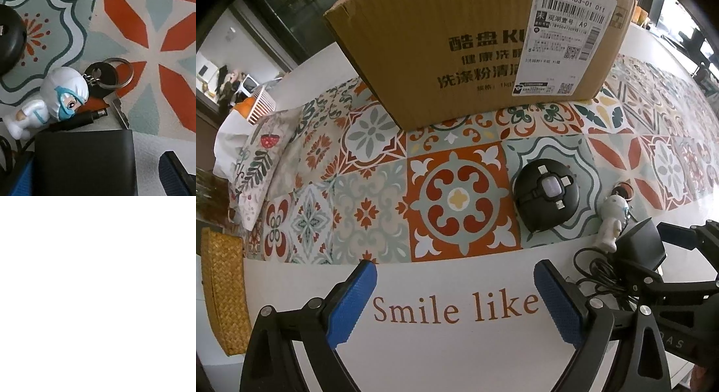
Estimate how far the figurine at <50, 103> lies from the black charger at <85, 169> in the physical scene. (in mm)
Approx. 39 millimeters.
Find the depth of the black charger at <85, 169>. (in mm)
Approx. 99 millimeters.
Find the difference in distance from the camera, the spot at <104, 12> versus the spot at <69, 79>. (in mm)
Approx. 31 millimeters.
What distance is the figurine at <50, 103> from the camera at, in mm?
Approx. 111 millimeters.
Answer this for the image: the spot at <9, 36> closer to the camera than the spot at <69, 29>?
Yes.
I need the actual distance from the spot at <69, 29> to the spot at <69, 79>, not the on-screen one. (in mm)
Approx. 49 millimeters.
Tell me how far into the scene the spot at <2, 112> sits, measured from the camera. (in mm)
Approx. 140 millimeters.
